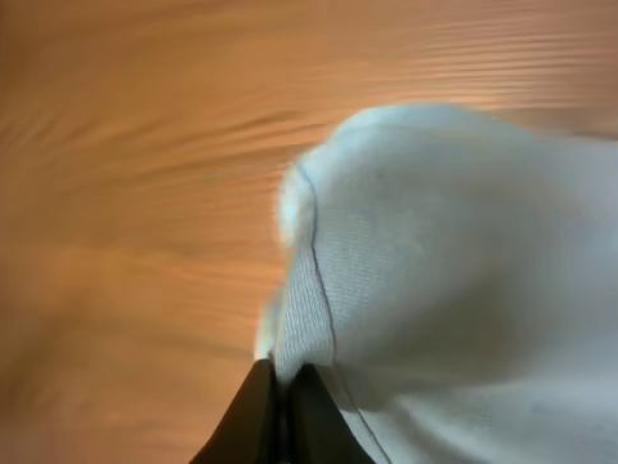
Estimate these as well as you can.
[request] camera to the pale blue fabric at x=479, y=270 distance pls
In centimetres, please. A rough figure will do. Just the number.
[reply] 26
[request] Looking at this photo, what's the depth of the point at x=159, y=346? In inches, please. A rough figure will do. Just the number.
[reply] 15
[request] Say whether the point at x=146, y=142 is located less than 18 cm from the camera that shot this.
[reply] No.
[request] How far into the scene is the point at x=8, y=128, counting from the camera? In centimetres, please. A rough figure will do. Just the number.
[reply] 41
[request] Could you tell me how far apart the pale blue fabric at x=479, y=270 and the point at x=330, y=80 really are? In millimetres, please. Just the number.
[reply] 167
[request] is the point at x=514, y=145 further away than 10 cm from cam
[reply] Yes.
